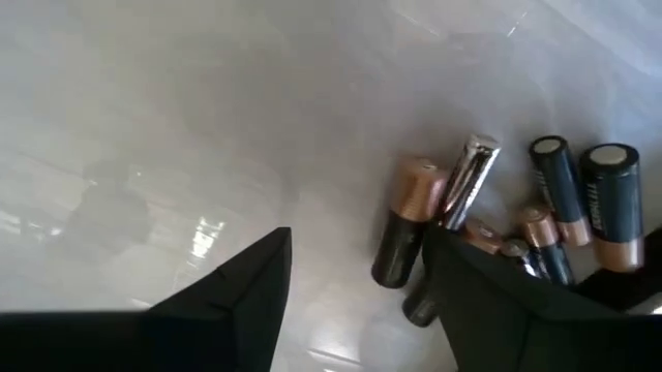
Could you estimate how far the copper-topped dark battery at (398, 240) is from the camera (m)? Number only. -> 0.113
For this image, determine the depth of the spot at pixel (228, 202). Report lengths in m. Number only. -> 0.118
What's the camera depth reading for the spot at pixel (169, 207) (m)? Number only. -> 0.119
